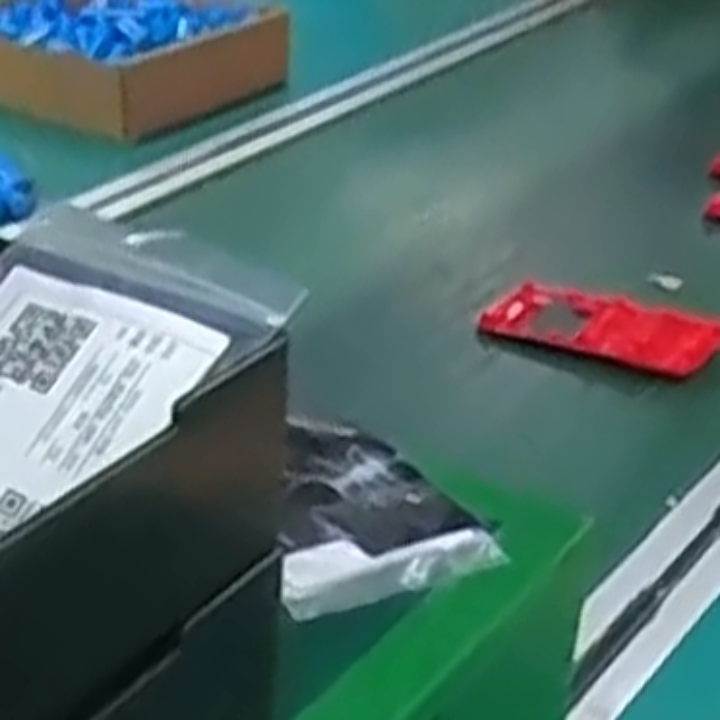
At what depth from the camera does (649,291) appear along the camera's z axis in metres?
0.876

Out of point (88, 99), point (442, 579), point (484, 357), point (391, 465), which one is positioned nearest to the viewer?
point (442, 579)

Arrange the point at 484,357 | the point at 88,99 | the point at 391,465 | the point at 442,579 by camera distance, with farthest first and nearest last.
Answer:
the point at 88,99, the point at 484,357, the point at 391,465, the point at 442,579

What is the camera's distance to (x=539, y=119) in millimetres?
1109

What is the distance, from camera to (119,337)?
0.318m

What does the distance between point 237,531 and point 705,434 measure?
0.502 metres

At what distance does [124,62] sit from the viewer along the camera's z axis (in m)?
1.035

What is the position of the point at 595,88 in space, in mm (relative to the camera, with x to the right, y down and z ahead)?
(163, -189, 1090)

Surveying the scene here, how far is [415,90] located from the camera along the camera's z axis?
1131mm

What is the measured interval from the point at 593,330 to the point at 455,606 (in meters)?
0.392

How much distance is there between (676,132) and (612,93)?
5.2 centimetres

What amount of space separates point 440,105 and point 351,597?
757mm

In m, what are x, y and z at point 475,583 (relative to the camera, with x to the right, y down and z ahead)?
(0.033, 0.063, 0.428)

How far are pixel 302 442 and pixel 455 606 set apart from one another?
95 millimetres

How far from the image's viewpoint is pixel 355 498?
0.461 meters

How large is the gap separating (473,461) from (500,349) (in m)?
0.068

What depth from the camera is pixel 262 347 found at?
0.313 meters

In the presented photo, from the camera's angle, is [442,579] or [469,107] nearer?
[442,579]

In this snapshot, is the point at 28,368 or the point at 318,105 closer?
the point at 28,368

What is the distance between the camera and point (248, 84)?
3.648ft

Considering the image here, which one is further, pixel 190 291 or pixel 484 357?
pixel 484 357

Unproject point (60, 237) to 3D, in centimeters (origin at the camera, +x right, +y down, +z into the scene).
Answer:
(-6.8, -2.8, 34.2)

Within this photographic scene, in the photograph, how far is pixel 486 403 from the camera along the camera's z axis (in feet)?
2.660
